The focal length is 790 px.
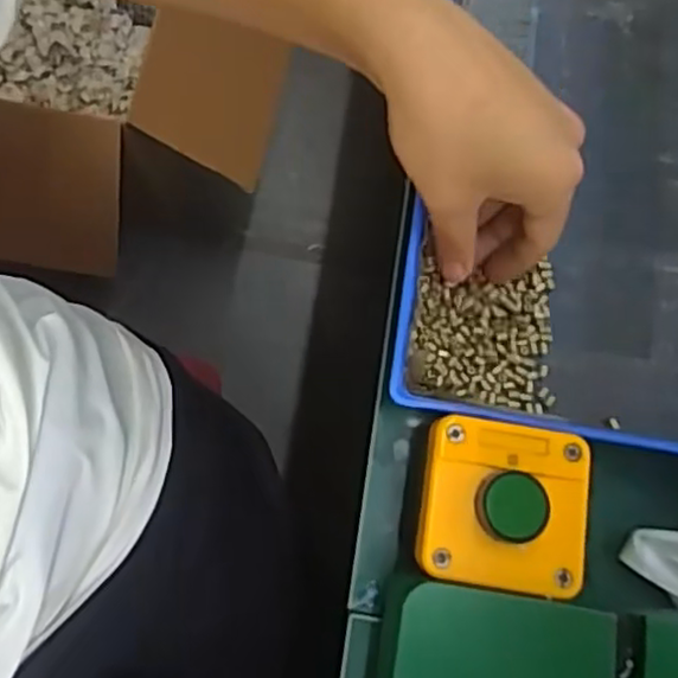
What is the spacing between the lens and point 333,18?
1.047 ft

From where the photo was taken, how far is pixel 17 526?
46.4 centimetres

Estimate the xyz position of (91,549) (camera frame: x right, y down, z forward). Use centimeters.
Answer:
(-15.3, 12.8, 50.4)

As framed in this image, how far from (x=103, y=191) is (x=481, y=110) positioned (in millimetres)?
643

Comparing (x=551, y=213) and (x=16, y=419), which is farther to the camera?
(x=16, y=419)

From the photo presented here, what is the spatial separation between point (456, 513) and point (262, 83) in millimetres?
705

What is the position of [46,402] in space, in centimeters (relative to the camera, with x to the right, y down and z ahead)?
(-17.7, 3.7, 48.3)

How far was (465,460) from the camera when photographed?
346 mm

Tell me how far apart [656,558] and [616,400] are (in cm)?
7.5

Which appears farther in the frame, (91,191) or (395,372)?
(91,191)

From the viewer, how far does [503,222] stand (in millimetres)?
401

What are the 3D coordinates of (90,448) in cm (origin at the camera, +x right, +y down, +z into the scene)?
(-15.6, 6.7, 50.5)

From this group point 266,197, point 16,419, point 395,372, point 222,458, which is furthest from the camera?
point 266,197

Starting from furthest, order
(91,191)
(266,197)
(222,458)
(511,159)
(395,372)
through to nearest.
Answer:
(266,197) → (91,191) → (222,458) → (395,372) → (511,159)

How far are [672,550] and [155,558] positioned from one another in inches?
13.88

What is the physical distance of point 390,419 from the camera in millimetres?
410

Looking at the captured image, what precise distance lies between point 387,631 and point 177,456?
241 mm

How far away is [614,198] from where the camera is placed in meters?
0.42

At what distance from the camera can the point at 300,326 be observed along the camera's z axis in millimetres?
1220

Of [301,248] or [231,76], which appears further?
[301,248]

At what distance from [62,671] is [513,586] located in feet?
1.09

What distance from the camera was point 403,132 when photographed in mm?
333

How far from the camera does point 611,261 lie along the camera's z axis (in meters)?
0.42
